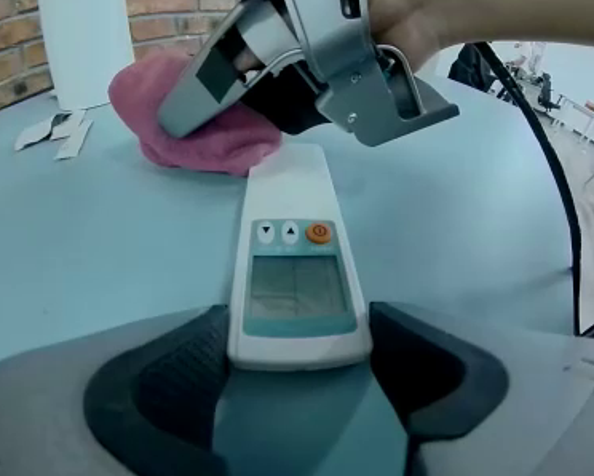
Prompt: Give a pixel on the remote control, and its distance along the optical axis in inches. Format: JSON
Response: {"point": [294, 273], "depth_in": 4.0}

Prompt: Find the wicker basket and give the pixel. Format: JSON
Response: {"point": null}

